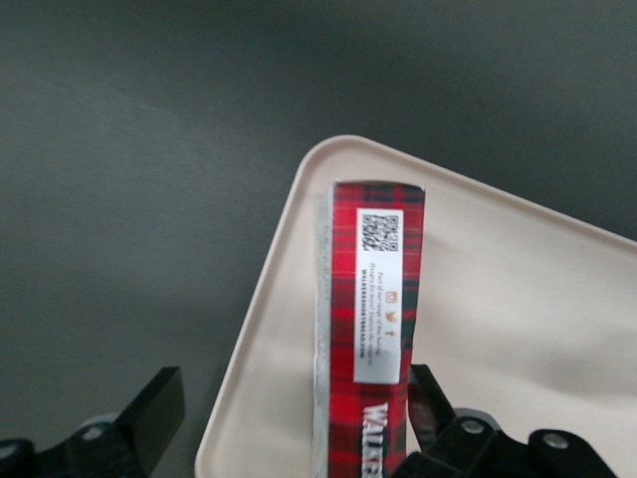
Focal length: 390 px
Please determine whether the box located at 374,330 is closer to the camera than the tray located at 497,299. yes
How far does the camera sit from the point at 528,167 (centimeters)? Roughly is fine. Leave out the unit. 27
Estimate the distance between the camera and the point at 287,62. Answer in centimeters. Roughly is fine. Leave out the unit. 26
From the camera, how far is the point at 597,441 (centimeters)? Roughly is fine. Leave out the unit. 27
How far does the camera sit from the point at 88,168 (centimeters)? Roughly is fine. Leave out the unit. 25
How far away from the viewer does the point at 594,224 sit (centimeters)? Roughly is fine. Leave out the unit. 27
